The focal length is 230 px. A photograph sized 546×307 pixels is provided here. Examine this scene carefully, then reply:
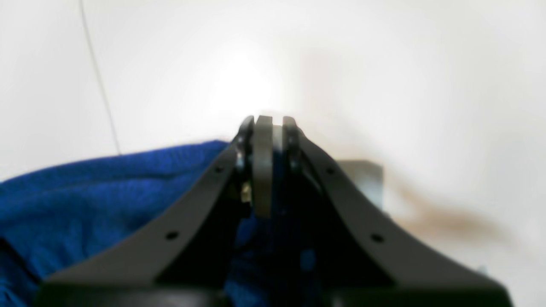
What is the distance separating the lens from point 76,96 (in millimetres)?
135

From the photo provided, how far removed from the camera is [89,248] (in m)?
0.130

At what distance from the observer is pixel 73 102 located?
0.135m

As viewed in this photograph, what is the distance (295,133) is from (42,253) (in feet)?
0.539

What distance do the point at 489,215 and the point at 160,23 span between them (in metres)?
0.197

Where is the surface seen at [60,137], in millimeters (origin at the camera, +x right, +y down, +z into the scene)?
(-128, -10, 139)

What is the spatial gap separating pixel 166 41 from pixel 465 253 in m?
0.193

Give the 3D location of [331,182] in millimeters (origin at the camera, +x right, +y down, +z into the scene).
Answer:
(19, 10, 78)

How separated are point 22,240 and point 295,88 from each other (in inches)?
7.22

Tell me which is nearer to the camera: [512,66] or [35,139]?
[512,66]

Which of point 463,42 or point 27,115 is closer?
point 463,42

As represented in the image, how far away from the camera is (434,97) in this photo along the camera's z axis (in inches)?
4.42

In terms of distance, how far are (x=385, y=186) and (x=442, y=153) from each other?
0.103 ft

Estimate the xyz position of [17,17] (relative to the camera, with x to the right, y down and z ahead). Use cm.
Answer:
(-15.0, -8.0, 13.3)

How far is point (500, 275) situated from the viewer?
4.71 inches

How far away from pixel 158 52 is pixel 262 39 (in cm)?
5.7

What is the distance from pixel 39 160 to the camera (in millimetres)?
143

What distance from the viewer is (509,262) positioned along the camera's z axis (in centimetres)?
11.8

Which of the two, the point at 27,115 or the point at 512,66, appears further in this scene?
the point at 27,115

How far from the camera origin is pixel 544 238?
11.5 centimetres

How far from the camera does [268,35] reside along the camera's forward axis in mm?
118
